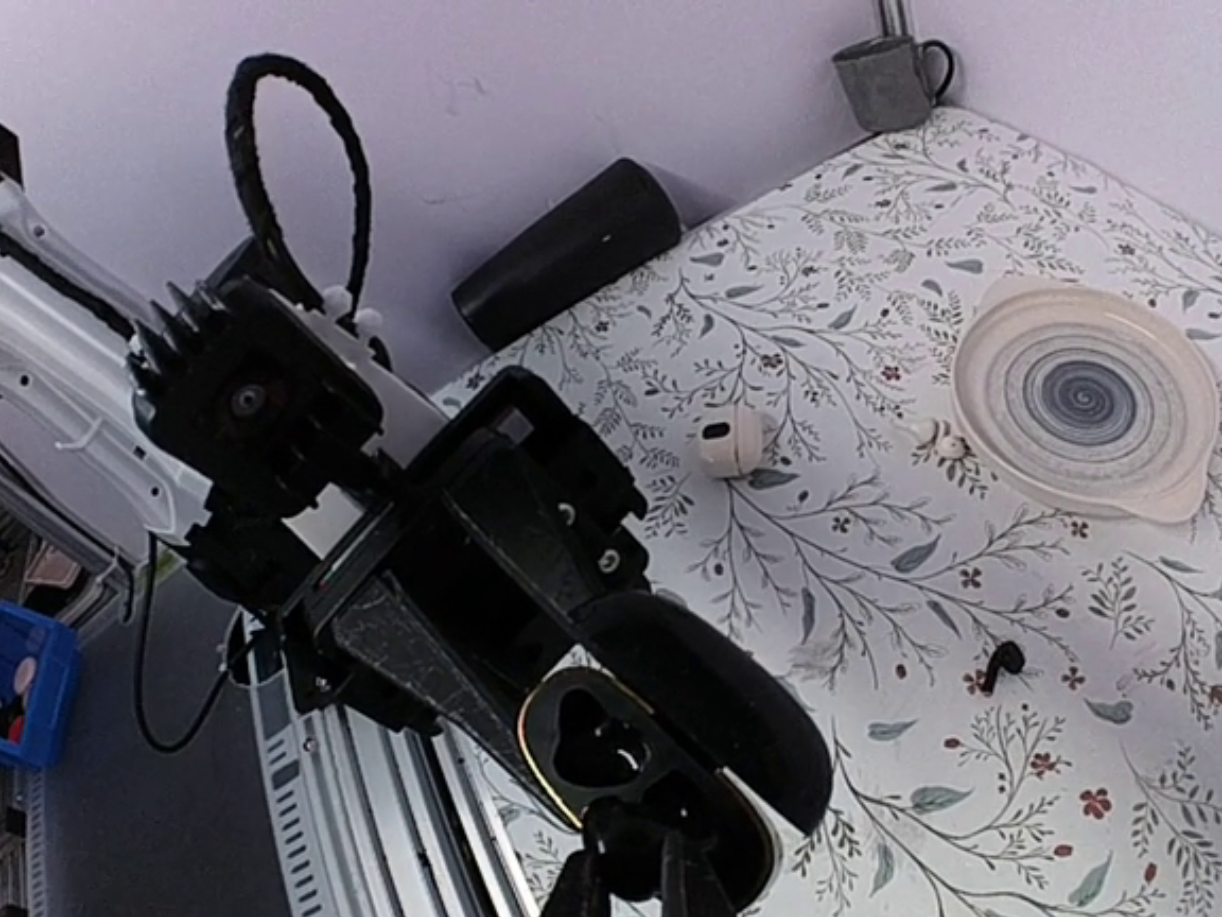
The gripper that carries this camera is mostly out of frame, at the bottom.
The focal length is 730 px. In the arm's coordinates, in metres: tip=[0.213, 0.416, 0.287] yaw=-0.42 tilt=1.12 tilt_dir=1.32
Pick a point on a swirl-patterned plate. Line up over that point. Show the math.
Swirl-patterned plate: pixel (1085, 398)
Going straight down, the gripper lands at: (634, 875)
Offset right in the image ≈ 0.224 m
Offset up in the image ≈ 0.279 m
Image right, in the arm's axes = (cos(yaw), sin(yaw)) = (cos(-0.42), sin(-0.42)) = (0.913, -0.408)
Image up, in the arm's axes = (-sin(yaw), cos(yaw)) = (0.408, 0.913)
Move = offset right * image right + offset up * image up = 0.224 * (0.913, -0.408) + 0.279 * (0.408, 0.913) = (0.318, 0.163) m
Goal = tip + move = (0.213, 0.416) + (0.318, 0.163) = (0.531, 0.579) m
Length of the move = sqrt(0.318^2 + 0.163^2) = 0.357 m
Lined up before moving (within 0.02 m)? 0.357 >= 0.02, so no
